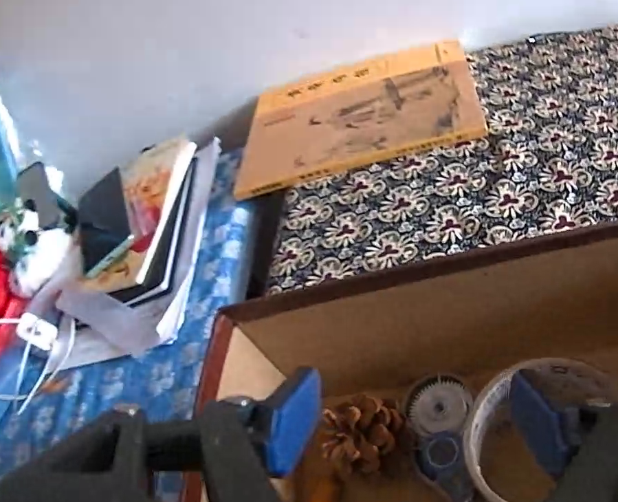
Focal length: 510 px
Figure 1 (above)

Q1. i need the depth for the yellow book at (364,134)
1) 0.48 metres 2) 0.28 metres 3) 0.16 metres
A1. 1

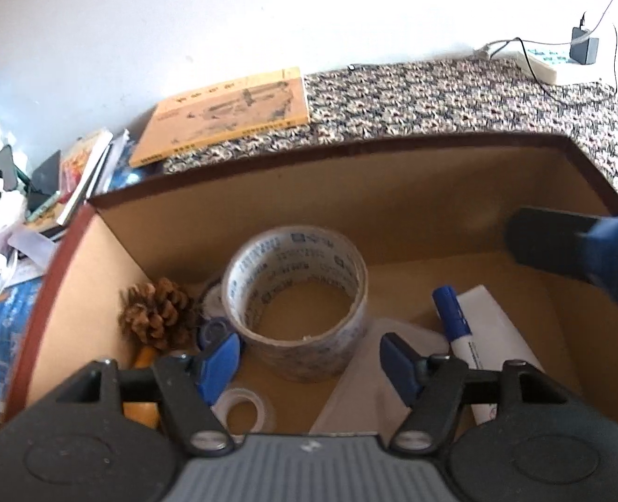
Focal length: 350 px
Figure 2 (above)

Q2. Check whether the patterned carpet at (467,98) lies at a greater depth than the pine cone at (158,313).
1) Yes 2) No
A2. 1

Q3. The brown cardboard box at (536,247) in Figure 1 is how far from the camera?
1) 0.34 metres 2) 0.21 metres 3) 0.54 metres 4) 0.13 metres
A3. 2

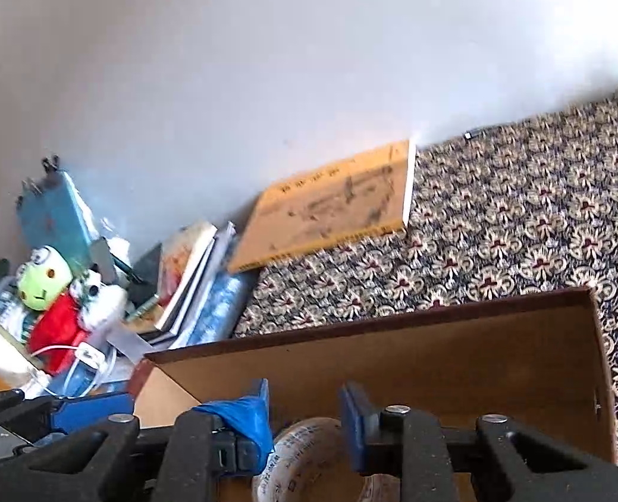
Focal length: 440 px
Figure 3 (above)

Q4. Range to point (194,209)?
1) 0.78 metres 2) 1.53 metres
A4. 1

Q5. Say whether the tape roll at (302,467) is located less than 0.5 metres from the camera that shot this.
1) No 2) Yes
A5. 2

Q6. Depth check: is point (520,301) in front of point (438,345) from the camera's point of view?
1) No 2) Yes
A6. 2

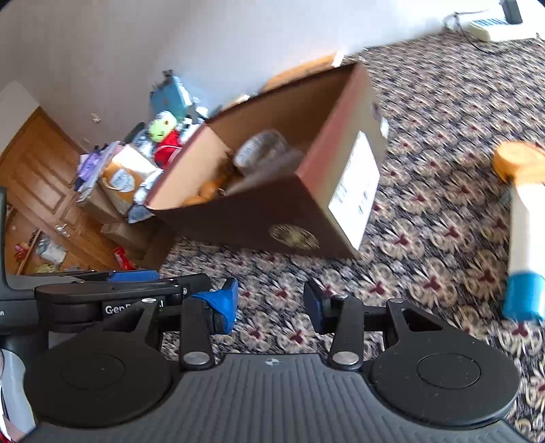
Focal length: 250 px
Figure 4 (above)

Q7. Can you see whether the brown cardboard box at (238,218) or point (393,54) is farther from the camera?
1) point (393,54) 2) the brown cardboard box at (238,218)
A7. 1

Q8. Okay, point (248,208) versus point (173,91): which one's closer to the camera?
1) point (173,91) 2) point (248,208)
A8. 2

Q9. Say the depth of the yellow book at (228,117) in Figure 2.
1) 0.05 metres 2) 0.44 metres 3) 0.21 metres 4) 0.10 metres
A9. 2

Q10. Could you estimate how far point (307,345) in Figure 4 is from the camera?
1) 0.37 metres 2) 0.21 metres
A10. 2

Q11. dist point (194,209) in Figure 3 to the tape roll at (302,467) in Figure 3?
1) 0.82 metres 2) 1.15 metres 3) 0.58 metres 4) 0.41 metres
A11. 3

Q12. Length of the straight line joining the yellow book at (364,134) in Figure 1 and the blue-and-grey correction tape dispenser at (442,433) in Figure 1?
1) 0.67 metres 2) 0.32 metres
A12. 2

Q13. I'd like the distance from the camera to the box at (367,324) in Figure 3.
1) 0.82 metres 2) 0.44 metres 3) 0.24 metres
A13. 3

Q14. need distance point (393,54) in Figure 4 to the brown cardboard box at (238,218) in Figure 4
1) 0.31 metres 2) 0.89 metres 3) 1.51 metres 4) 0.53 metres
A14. 4

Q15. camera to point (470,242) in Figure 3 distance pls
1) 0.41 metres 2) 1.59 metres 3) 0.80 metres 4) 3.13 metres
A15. 1

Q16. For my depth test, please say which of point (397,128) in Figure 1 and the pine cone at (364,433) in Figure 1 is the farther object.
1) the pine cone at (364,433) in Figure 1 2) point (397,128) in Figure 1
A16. 2

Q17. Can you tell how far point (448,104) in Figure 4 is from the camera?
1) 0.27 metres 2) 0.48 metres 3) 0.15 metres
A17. 1

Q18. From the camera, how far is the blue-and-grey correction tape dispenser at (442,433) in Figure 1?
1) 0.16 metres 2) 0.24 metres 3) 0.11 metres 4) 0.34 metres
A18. 2

